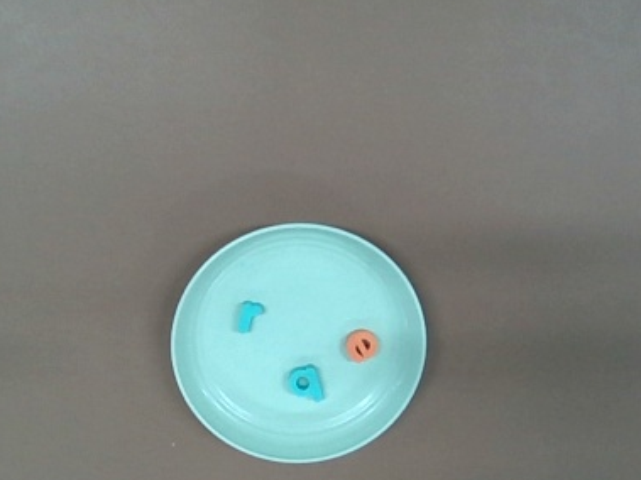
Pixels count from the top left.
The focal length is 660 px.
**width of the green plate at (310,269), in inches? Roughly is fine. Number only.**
8

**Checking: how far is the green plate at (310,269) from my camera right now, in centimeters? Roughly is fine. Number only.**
51

